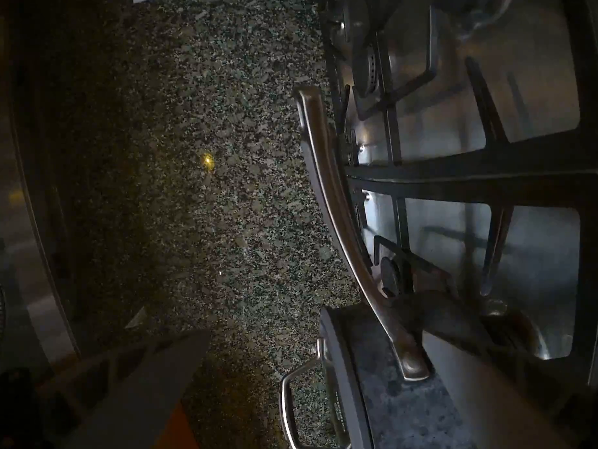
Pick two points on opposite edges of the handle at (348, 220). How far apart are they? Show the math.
Physical span ≈ 16.4 cm
Endpoints: (296, 87), (411, 380)
Span in pixels = sqrt((411 - 296)^2 + (380 - 87)^2) = 315 px
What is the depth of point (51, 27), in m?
0.479
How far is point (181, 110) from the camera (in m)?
0.554
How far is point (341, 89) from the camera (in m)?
0.467
